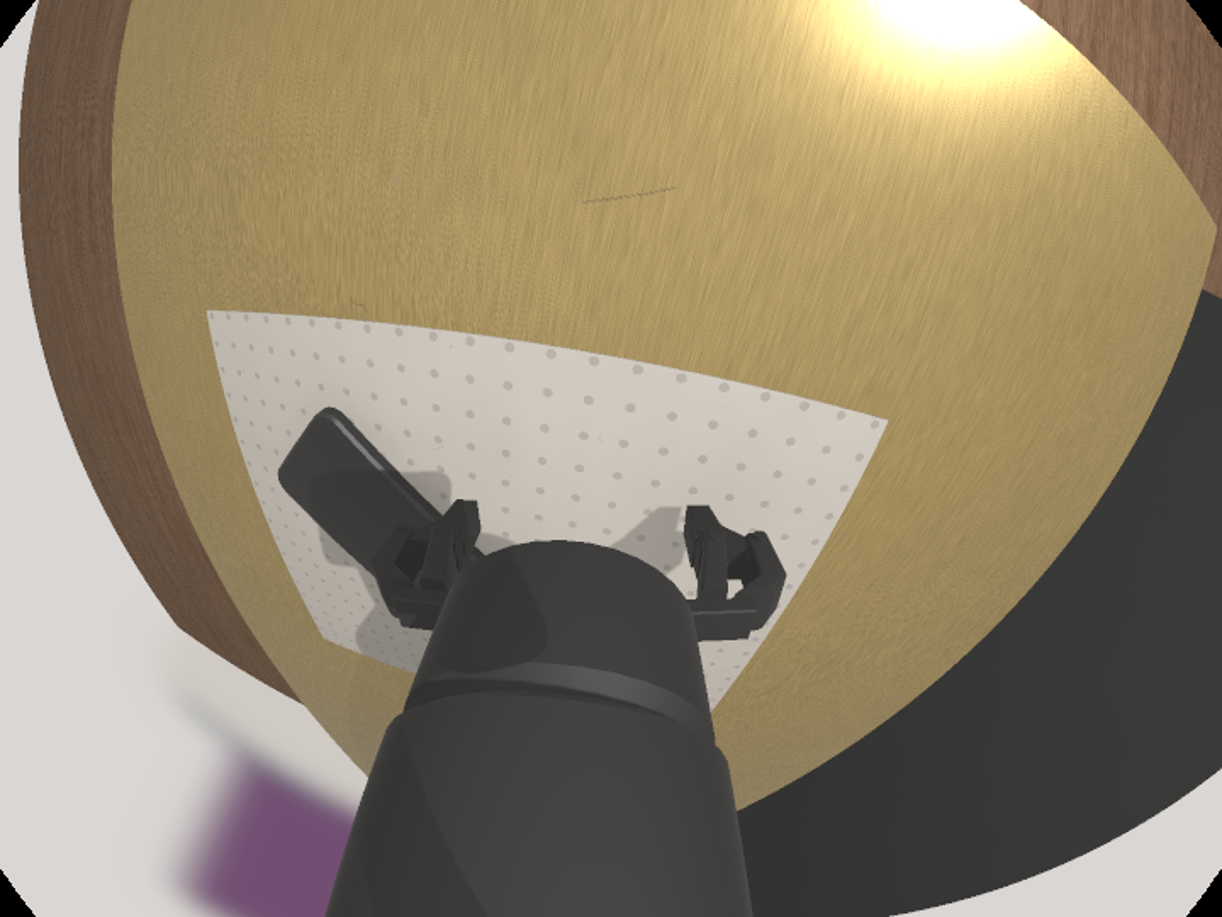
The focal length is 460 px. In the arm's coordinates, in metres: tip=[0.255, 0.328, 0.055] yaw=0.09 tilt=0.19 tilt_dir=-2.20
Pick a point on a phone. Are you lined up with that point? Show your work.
Phone: at (352, 488)
Where the gripper would land: (589, 487)
Gap right in the image ≈ -0.113 m
Gap up in the image ≈ -0.009 m
Image right, in the arm's axes = (cos(yaw), sin(yaw)) = (cos(0.09), sin(0.09)) = (0.996, 0.090)
Image up, in the arm's axes = (-sin(yaw), cos(yaw)) = (-0.090, 0.996)
Move = gap right × image right + gap up × image up = -0.113 × (0.996, 0.090) + (-0.009) × (-0.090, 0.996) = (-0.112, -0.019) m
New position = tip + move = (0.255, 0.328) + (-0.112, -0.019) = (0.143, 0.309) m
Length of the move = √((-0.112)² + (-0.019)²) = 0.114 m
Lined up (within 0.02 m)? 0.114 ≥ 0.02, so no
